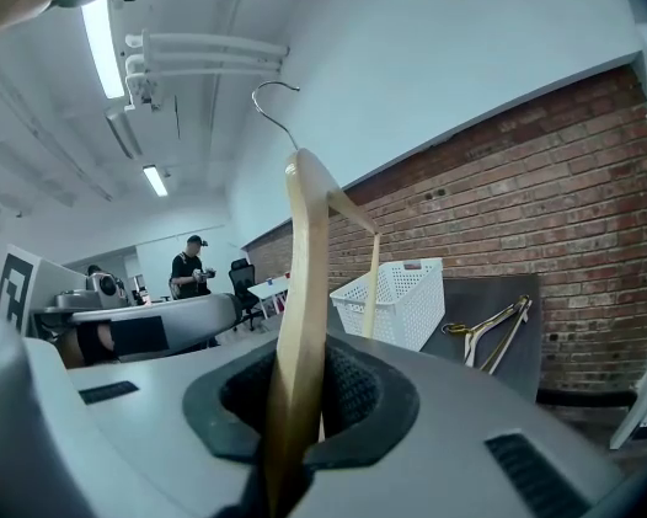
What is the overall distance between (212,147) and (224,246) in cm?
229.9

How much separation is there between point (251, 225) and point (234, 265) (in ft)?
2.685

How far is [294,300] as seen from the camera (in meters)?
0.095

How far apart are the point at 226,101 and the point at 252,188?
49.63 inches

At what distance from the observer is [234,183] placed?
3.192 metres

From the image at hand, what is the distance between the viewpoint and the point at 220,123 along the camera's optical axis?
201.8cm

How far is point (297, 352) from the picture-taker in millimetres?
85

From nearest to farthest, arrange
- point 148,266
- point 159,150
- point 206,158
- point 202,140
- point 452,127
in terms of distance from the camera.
point 452,127
point 159,150
point 202,140
point 206,158
point 148,266

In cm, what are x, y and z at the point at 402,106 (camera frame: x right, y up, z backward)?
(39.0, 69.3, -67.2)

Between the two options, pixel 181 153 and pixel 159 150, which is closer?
pixel 159 150

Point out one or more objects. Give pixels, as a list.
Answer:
- wooden hanger [295,295]
- person [190,271]

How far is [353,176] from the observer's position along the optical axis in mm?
1057

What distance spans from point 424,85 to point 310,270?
97.6cm

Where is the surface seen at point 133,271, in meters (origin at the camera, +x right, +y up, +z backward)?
(-4.355, -0.427, -3.075)

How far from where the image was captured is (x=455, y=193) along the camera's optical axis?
76.7cm

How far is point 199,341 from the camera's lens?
9.3 cm

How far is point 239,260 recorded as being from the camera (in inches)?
126.77
